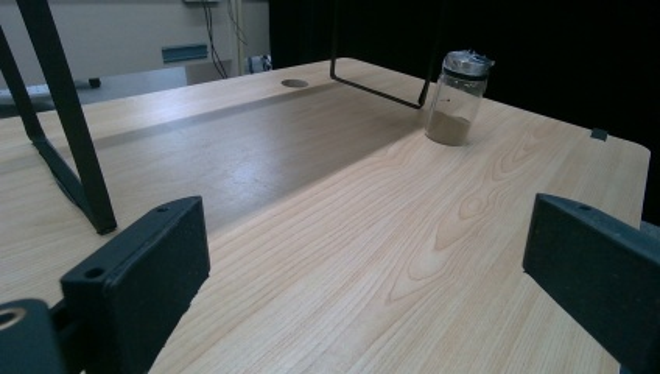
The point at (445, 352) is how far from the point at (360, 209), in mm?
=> 165
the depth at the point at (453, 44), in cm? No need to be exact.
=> 100
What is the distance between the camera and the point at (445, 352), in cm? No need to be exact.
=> 23
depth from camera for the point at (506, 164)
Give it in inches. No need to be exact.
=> 19
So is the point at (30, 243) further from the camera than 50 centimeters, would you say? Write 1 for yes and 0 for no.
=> 0
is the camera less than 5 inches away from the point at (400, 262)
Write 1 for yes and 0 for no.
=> 0
